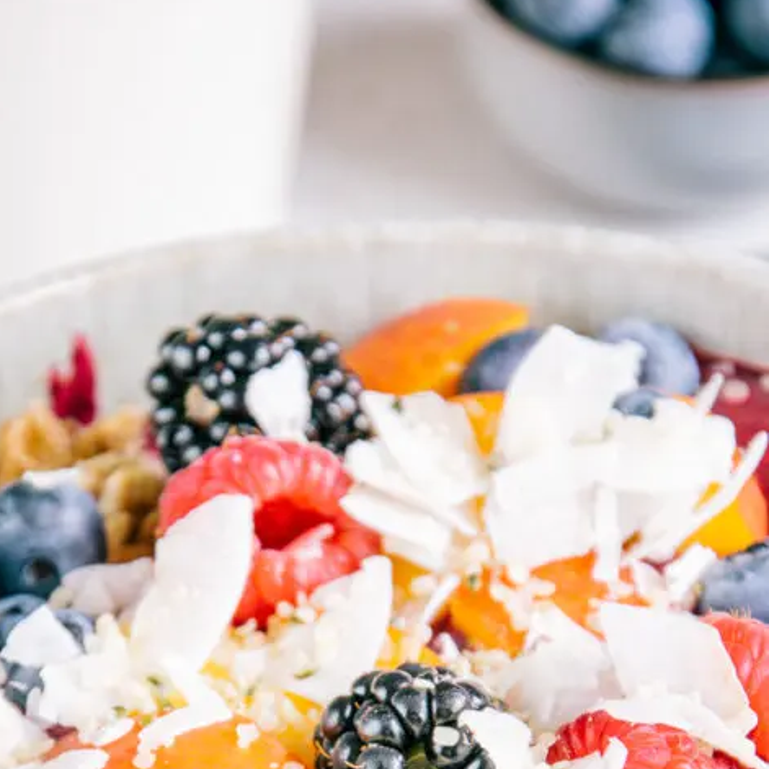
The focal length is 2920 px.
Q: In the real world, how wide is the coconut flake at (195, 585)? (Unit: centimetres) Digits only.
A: 1.0
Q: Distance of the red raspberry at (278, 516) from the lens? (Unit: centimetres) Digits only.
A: 33.8
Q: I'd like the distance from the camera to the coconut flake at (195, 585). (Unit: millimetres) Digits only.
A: 323
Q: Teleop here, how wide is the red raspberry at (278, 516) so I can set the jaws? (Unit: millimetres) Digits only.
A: 22
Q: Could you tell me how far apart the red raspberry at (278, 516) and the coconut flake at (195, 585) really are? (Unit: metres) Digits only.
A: 0.020
